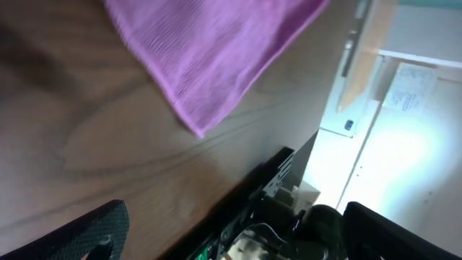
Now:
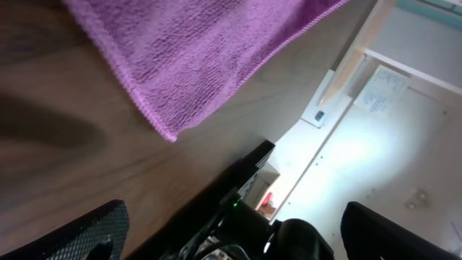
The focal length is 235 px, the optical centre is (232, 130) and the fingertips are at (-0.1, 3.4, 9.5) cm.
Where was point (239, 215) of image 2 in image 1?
[267, 208]
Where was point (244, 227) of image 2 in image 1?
[273, 217]
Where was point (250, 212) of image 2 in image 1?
[276, 205]
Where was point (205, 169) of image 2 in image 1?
[231, 168]
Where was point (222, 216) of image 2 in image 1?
[252, 209]
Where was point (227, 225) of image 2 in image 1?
[257, 216]
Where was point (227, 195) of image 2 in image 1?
[255, 192]
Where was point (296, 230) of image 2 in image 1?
[319, 211]
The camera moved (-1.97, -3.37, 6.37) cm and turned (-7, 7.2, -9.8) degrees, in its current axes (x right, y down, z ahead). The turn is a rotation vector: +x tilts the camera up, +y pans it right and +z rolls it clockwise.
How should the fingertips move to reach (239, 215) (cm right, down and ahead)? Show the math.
Match in image 1: (267, 208)
Lens distortion: small
Without the rotation = (267, 208) rotated by (7, -7.2, 9.8) degrees = (226, 179)
Disparity in y = 179 - 215 = -36 px
Pixels from centre = 179 - 130 = 49 px
Depth = (focal length × move down - pixels from centre × move ahead) / disparity = (235 × (-3.37) - 49 × 6.37) / (-36) = (-791.95 - 312.13) / (-36) = -1104.08 / (-36) = 30.7 cm
Right of the camera = (x - centre x) × depth / focal length = (239 - 232) × 30.7 / 235 = 0.9 cm
Down from the camera = (y - centre y) × depth / focal length = (215 - 130) × 30.7 / 235 = 11.1 cm
From the fingertips = (right, down, depth) - fingertips = (0.9, 11.1, 30.7) - (-0.1, 3.4, 9.5) = (1.0, 7.7, 21.2) cm
Would closing now pinch that exact spot? no
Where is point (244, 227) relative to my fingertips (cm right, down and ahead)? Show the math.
Match in image 1: (273, 217)
Lens distortion: small
Without the rotation = (273, 217) rotated by (7, -7.2, 9.8) degrees = (230, 188)
Disparity in y = 188 - 227 = -39 px
Pixels from centre = 188 - 130 = 58 px
Depth = (focal length × move down - pixels from centre × move ahead) / disparity = (235 × (-3.37) - 58 × 6.37) / (-39) = (-791.95 - 369.46) / (-39) = -1161.41 / (-39) = 29.8 cm
Right of the camera = (x - centre x) × depth / focal length = (244 - 232) × 29.8 / 235 = 1.5 cm
Down from the camera = (y - centre y) × depth / focal length = (227 - 130) × 29.8 / 235 = 12.3 cm
From the fingertips = (right, down, depth) - fingertips = (1.5, 12.3, 29.8) - (-0.1, 3.4, 9.5) = (1.6, 8.9, 20.3) cm
Would closing now pinch that exact spot? no
